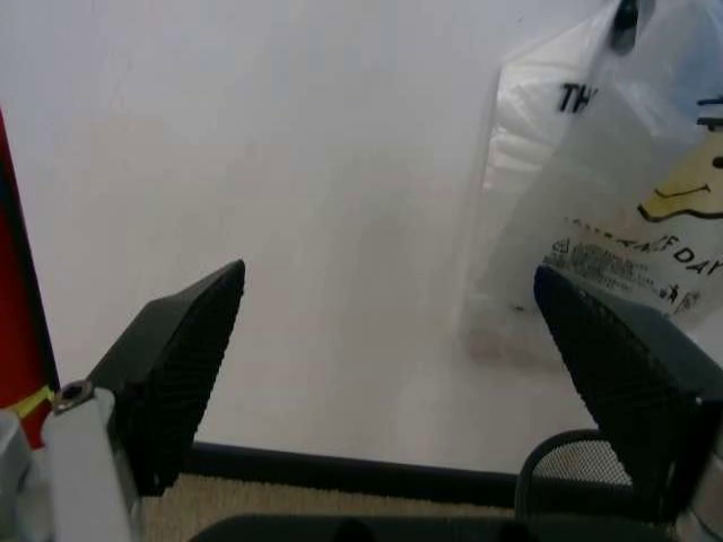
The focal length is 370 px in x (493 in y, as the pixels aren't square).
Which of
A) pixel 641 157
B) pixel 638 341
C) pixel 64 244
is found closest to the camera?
pixel 638 341

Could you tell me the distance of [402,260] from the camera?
510 millimetres

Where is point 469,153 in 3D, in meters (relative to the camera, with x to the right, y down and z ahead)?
(0.141, -0.117, 0.469)

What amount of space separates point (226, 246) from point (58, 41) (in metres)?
0.27

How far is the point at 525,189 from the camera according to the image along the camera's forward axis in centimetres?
44.9

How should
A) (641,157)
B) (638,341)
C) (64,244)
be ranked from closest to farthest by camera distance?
(638,341) → (641,157) → (64,244)

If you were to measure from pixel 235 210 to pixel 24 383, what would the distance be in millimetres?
419

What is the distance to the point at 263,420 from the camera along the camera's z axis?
1.945 feet

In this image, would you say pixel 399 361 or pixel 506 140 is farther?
pixel 399 361

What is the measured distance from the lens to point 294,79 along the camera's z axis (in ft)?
1.49

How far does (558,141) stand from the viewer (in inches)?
17.07

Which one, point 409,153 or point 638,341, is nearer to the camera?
point 638,341

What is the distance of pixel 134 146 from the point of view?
0.48 m

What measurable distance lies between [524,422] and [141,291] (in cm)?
60.3

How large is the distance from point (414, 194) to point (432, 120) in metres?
0.07

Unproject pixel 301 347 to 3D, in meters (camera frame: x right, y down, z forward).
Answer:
(-0.087, 0.082, 0.554)

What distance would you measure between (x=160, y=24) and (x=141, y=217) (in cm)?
19.2

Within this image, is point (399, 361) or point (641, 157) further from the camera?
point (399, 361)

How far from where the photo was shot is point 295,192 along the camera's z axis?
0.49m

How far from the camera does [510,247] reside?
47.1 cm

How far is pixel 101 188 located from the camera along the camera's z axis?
0.50 meters

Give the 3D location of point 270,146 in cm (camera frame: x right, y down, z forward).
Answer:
(-11.5, -12.5, 47.6)

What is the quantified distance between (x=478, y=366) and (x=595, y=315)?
18.89 inches
